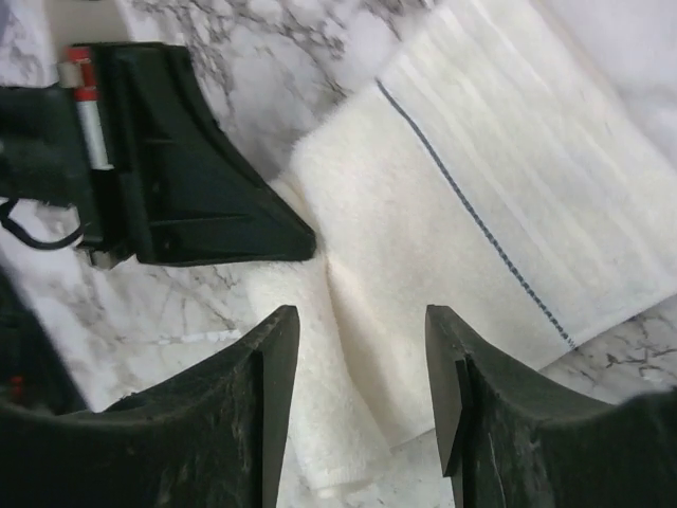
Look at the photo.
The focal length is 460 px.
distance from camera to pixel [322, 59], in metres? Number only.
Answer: 0.260
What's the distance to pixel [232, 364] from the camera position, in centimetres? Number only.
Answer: 9.6
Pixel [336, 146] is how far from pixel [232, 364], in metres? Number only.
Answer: 0.175
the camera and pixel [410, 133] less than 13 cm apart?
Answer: no
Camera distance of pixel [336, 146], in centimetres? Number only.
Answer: 25.0
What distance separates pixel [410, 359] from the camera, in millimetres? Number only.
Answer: 227
